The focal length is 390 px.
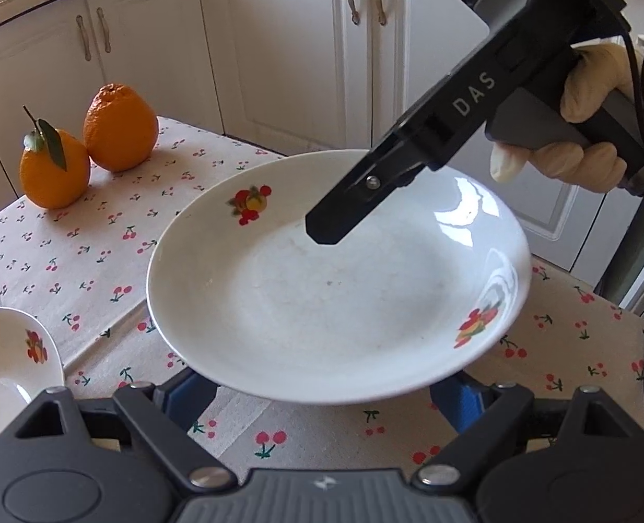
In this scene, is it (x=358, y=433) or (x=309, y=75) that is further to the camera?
(x=309, y=75)

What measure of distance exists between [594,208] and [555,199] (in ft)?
0.30

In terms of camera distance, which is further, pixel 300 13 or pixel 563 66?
pixel 300 13

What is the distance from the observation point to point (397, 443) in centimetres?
16.5

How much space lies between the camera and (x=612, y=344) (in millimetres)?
188

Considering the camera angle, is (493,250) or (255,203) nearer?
(493,250)

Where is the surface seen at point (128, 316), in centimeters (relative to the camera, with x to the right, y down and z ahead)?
(-12.4, 3.5, 22.6)

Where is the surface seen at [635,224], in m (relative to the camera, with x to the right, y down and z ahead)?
(0.661, -0.083, 0.622)

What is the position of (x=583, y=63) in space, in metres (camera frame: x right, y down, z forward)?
(0.122, -0.094, 0.134)

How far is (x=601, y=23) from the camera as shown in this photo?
11.0 cm

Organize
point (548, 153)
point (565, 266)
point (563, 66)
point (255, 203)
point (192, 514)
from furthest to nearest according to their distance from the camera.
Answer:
point (565, 266)
point (255, 203)
point (548, 153)
point (563, 66)
point (192, 514)

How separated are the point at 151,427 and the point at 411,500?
0.06 metres

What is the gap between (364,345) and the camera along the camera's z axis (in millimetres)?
158

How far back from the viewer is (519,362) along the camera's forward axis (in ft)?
0.62

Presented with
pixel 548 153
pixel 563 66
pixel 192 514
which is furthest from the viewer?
pixel 548 153

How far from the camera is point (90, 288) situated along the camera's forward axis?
0.25 meters

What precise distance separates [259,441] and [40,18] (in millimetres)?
1107

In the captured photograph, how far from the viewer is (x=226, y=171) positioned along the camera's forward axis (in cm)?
34.6

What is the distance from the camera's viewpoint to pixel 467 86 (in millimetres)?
115

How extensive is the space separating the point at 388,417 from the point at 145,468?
0.14 metres

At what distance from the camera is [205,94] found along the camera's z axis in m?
1.22

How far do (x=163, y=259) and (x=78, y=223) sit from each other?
0.21 meters

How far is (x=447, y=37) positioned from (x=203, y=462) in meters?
0.83
